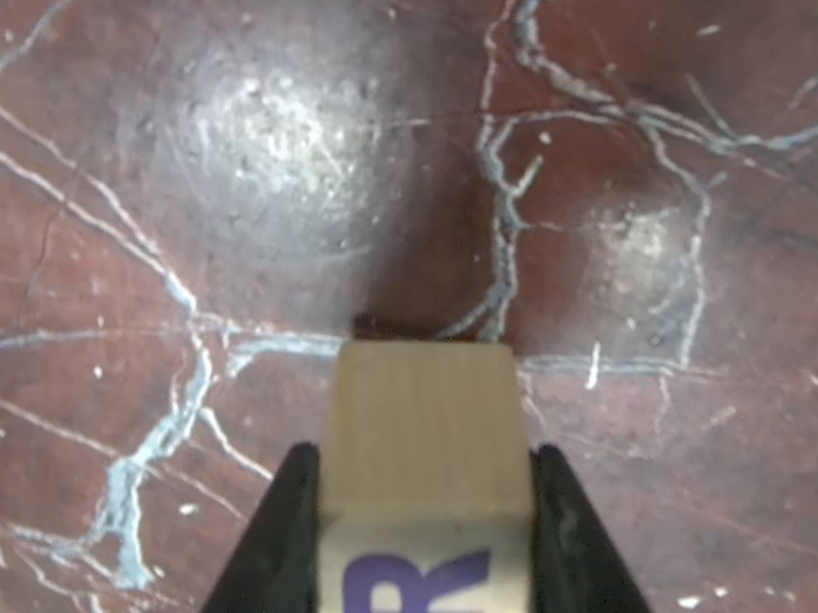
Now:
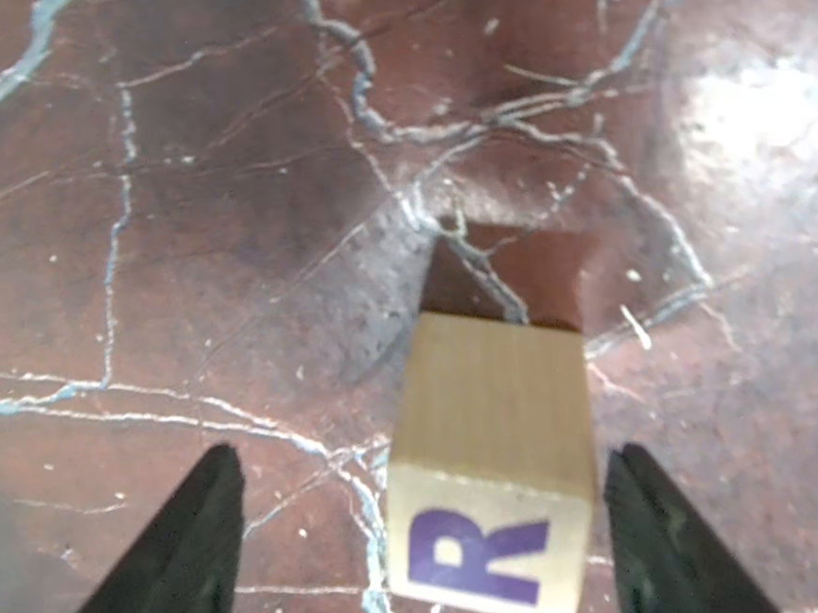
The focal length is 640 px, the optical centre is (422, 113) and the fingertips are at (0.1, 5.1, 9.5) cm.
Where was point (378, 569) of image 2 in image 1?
[156, 446]
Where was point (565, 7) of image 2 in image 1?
[781, 63]
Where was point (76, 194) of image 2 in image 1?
out of view
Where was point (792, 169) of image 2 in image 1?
out of view
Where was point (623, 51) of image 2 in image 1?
[790, 136]
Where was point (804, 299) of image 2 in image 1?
[739, 420]
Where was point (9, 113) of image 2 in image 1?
out of view
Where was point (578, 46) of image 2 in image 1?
[761, 104]
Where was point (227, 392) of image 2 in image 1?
[128, 189]
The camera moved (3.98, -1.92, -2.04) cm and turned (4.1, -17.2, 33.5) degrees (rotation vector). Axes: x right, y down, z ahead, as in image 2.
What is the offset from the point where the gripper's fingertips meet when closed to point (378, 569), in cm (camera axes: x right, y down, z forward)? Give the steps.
Same point in image 1: (156, 446)
Lens distortion: small
With the camera's turn undone = (156, 446) rotated by (-4.1, 17.2, -33.5) degrees = (583, 533)
Parallax in x = 583 − 378 = 205 px
Pixels from centre = 583 − 422 = 161 px
Depth = (focal length × move right − pixels from centre × move ahead) ÷ parallax = (640 × 3.98 − 161 × (-2.04)) ÷ 205 = (2547.2 − (-328.44)) ÷ 205 = 2875.64 ÷ 205 = 14.0 cm
Right of the camera ≈ -1.0 cm
Down from the camera ≈ 9.3 cm
From the fingertips = (right, down, depth) − fingertips = (-1.0, 9.3, 14.0) − (0.1, 5.1, 9.5) = (-1.1, 4.2, 4.5) cm
Is that point where the fingertips would close? no
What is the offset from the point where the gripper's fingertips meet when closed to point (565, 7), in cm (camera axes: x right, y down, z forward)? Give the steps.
Same point in image 1: (781, 63)
Lens distortion: small
With the camera's turn undone = (781, 63) rotated by (-4.1, 17.2, -33.5) degrees = (969, -194)
Parallax in x = 969 − 565 = 404 px
Pixels from centre = 969 − 422 = 547 px
Depth = (focal length × move right − pixels from centre × move ahead) ÷ parallax = (640 × 3.98 − 547 × (-2.04)) ÷ 404 = (2547.2 − (-1115.88)) ÷ 404 = 3663.08 ÷ 404 = 9.1 cm
Right of the camera = (x − centre x) × depth ÷ focal length = (565 − 422) × 9.1 ÷ 640 = 2.0 cm
Down from the camera = (y − centre y) × depth ÷ focal length = (7 − 113) × 9.1 ÷ 640 = -1.5 cm
From the fingertips = (right, down, depth) − fingertips = (2.0, -1.5, 9.1) − (0.1, 5.1, 9.5) = (1.9, -6.6, -0.4) cm
Is that point where the fingertips would close? no
